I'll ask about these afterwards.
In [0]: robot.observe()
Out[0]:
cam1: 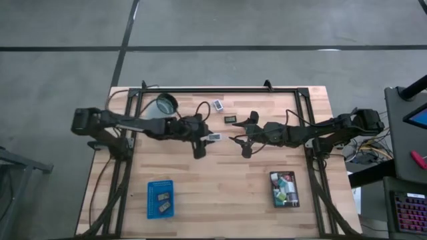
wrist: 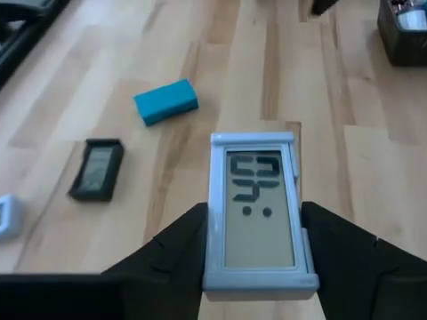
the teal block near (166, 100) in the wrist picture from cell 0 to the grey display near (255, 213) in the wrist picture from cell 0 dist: 233 millimeters
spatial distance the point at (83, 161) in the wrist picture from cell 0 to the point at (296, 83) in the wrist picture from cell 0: 242 millimeters
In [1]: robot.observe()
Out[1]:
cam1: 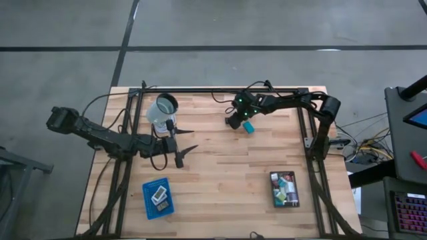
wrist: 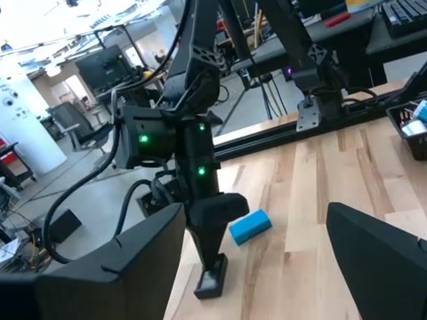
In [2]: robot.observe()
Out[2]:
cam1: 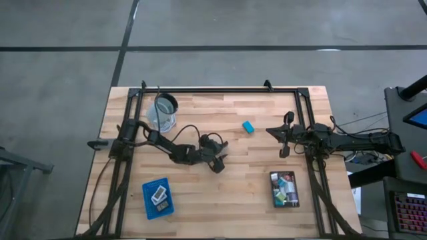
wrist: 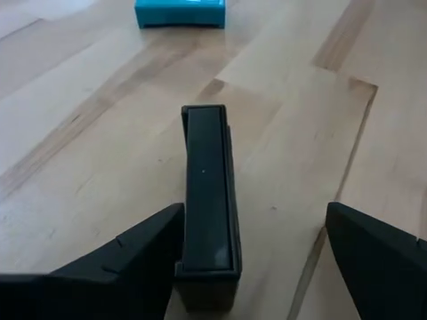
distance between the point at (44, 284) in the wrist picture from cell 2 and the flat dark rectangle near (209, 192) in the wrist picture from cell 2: 53 millimeters
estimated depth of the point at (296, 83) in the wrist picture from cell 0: 330 millimeters
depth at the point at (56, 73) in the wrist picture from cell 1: 5025 millimeters
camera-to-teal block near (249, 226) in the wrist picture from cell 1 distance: 436 millimeters
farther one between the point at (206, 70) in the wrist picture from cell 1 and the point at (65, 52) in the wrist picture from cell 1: The point at (65, 52) in the wrist picture from cell 1
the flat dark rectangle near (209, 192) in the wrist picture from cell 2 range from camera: 87 millimeters
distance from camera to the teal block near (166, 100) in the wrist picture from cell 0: 310 millimeters
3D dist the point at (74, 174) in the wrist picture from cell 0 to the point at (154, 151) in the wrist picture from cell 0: 79 millimeters
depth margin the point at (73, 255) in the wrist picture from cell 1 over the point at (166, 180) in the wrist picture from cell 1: 2288 millimeters
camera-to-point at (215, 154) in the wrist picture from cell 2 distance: 96 millimeters
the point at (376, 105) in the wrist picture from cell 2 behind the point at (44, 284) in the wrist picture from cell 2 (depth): 115 millimeters
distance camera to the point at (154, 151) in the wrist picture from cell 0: 293 millimeters
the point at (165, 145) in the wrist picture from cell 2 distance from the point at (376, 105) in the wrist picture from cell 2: 116 millimeters
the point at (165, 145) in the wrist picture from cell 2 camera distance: 138 millimeters
